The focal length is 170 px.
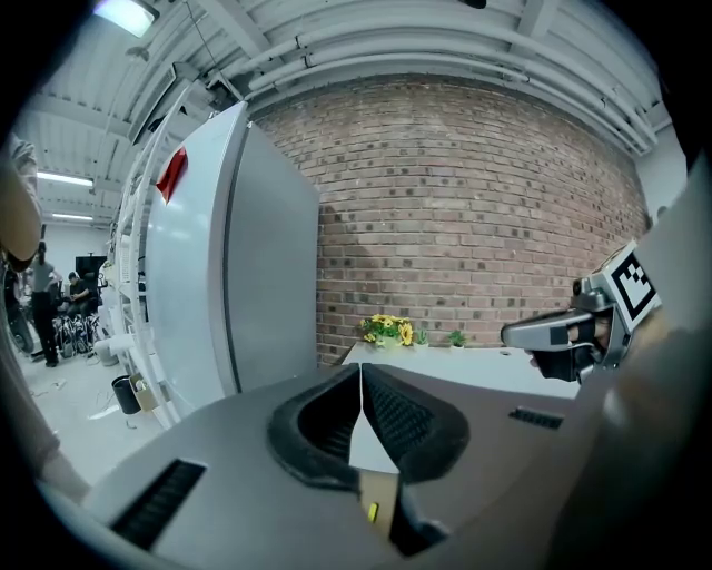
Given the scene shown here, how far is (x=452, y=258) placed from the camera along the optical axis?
70.0 centimetres

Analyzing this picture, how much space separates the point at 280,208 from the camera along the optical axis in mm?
481

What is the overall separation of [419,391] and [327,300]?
796 millimetres

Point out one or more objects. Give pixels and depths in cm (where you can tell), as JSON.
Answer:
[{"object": "yellow screwdriver", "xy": [372, 513]}, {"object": "grey cabinet", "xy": [239, 268], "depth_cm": 34.8}, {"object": "drawer", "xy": [381, 488]}]

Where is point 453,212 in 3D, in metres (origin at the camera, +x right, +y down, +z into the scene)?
(0.448, -0.332, 0.682)

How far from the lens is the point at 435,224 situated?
0.705m

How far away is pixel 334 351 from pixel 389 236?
2.126 ft

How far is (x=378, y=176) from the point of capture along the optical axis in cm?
74.5

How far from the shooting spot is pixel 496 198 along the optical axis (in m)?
0.625

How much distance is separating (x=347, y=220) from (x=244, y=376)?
0.746 m

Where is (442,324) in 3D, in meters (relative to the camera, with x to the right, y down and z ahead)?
(0.401, 0.193, 0.725)

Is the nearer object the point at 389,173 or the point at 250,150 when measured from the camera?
the point at 250,150

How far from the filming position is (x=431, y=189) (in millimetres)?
696

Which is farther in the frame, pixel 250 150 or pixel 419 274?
pixel 419 274

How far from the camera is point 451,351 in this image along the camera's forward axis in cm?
64.2

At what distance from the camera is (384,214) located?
29.67 inches

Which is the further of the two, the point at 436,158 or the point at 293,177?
the point at 436,158

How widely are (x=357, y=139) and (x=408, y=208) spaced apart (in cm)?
49.9
